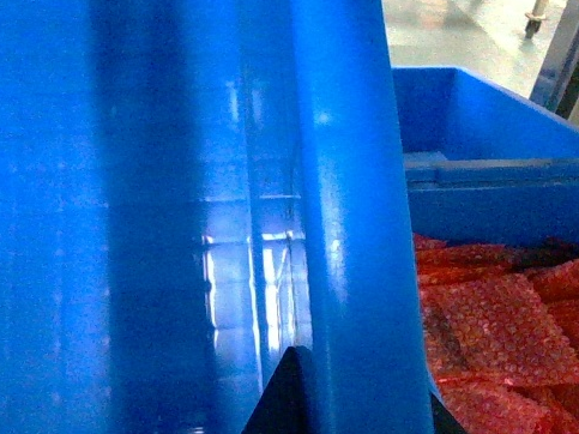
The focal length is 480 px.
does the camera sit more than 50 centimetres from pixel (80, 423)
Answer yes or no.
no
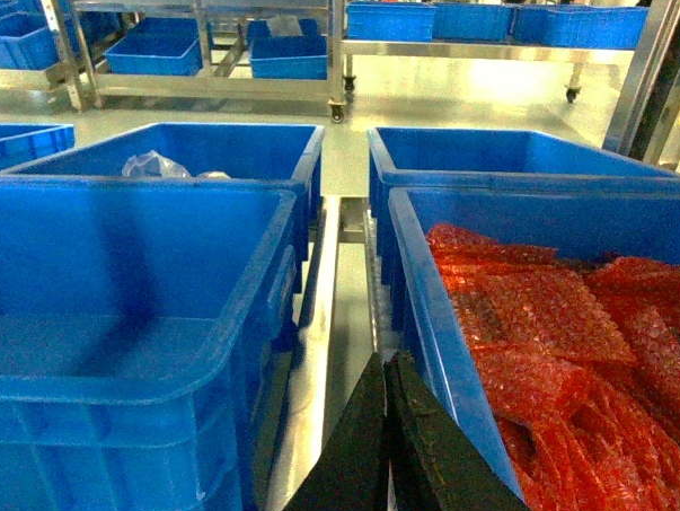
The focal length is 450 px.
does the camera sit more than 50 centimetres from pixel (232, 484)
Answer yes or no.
no
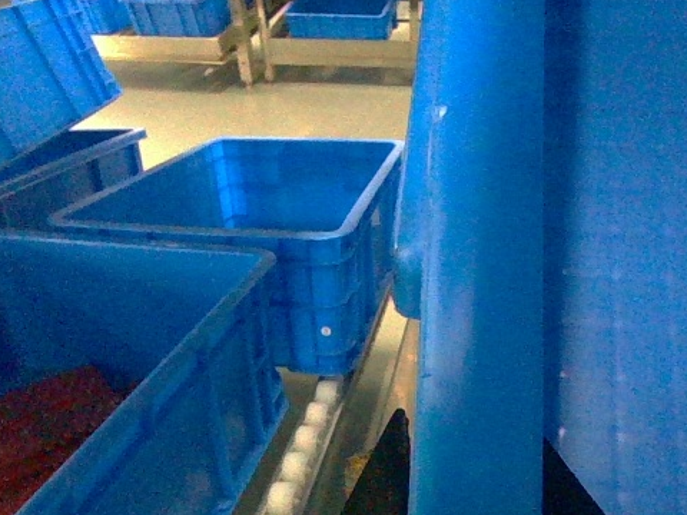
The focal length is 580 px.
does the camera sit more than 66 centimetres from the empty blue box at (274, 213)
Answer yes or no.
yes
